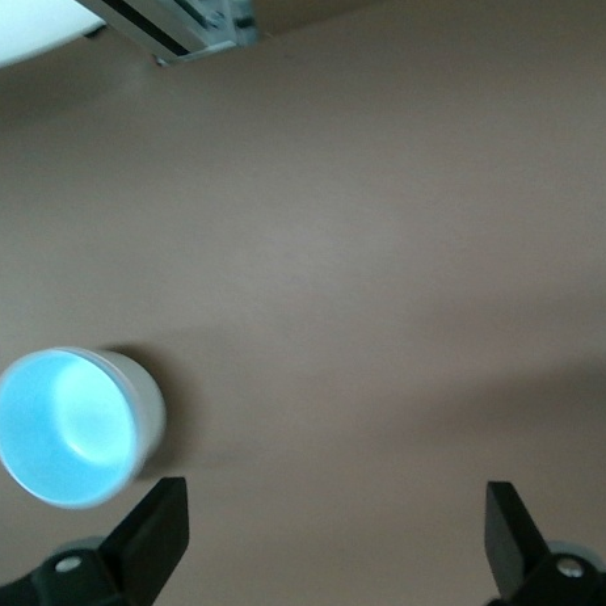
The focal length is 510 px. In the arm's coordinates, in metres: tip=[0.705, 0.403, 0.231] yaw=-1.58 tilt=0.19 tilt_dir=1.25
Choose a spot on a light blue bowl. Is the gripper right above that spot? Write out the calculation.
Light blue bowl: pixel (75, 415)
Spot straight below the gripper: (412, 365)
Offset right in the picture ≈ -0.282 m
Offset up in the picture ≈ -0.045 m
Picture right, in the arm's axes = (cos(yaw), sin(yaw)) = (cos(-1.58), sin(-1.58)) = (-0.009, -1.000)
Picture up, in the arm's axes = (-sin(yaw), cos(yaw)) = (1.000, -0.009)
Move = offset right × picture right + offset up × picture up = -0.282 × (-0.009, -1.000) + (-0.045) × (1.000, -0.009) = (-0.042, 0.282) m
Goal = tip + move = (0.705, 0.403) + (-0.042, 0.282) = (0.663, 0.685) m
Distance to move = √((-0.042)² + 0.282²) = 0.285 m
Lined up (within 0.02 m)? 0.285 ≥ 0.02, so no
